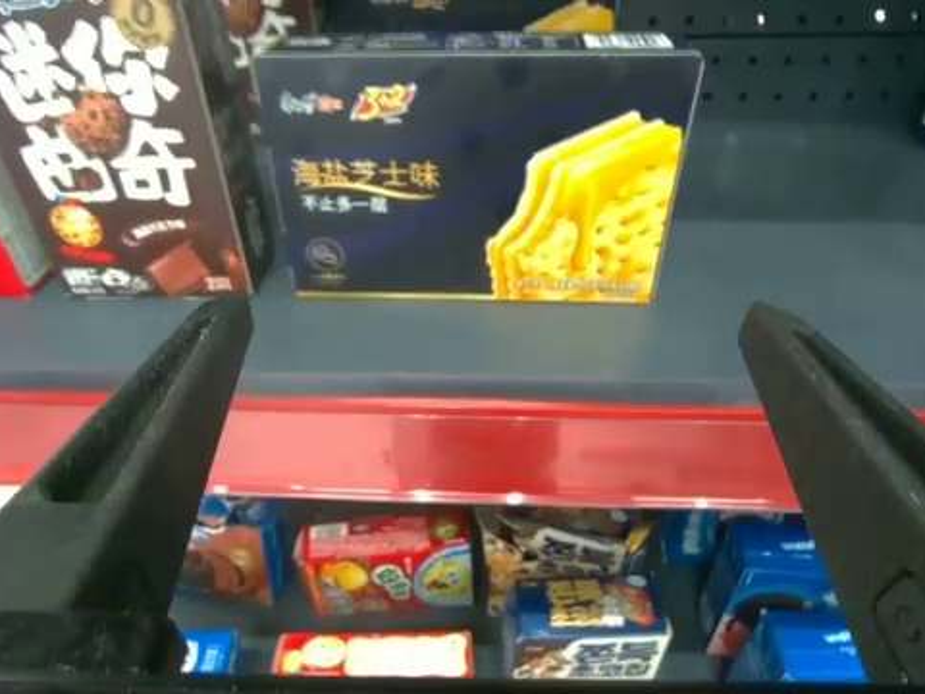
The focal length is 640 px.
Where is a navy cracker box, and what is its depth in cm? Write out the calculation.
Pixel: (492, 184)
Opposite edges: (272, 168), (679, 168)
Apparent span = 679 - 272 = 407 px
Physical span ≈ 15.7 cm
Depth = focal length × physical span / apparent span = 640 × 15.7 / 407 = 24.7 cm
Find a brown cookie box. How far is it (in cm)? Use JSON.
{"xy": [89, 143], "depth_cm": 23.8}
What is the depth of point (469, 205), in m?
0.253
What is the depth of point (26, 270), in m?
0.276
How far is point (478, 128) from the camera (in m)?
0.234
